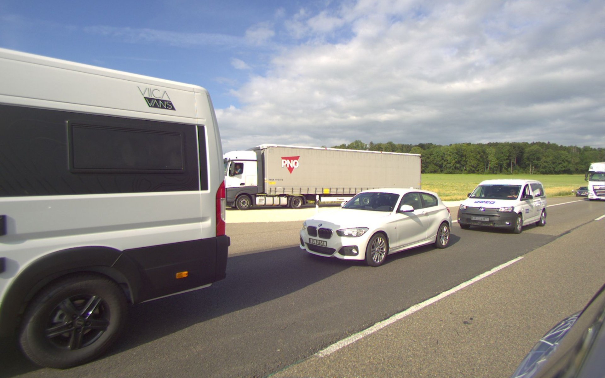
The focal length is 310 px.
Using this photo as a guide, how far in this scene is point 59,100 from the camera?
2529 mm

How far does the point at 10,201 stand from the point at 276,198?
1811 centimetres

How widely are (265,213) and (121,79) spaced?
14.1 meters

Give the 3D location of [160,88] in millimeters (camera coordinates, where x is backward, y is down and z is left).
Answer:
(-3076, -922, 1354)

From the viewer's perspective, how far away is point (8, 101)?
90.9 inches

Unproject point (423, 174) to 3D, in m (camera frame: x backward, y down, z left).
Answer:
(-25.81, -0.87, -10.32)

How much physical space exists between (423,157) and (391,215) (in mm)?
21617

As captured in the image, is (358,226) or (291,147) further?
(291,147)

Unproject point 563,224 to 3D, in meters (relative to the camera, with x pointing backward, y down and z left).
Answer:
(-11.96, 1.45, -10.15)

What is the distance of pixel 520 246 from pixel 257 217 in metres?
10.5

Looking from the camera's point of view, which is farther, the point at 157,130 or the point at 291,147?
the point at 291,147

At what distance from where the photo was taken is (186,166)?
313 centimetres

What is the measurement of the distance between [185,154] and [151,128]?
39 centimetres

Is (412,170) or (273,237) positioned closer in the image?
(273,237)

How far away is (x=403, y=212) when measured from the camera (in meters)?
6.43

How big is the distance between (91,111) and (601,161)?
46424 millimetres

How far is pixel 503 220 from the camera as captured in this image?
982 cm

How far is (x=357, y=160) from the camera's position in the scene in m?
23.0

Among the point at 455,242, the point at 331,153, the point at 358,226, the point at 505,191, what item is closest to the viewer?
the point at 358,226

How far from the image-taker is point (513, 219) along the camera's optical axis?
9.75 metres

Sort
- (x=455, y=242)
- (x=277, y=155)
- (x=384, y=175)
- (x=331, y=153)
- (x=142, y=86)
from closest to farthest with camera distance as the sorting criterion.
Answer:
(x=142, y=86), (x=455, y=242), (x=277, y=155), (x=331, y=153), (x=384, y=175)

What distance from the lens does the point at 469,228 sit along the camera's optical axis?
10.9 m

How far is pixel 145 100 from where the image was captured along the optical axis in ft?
9.71
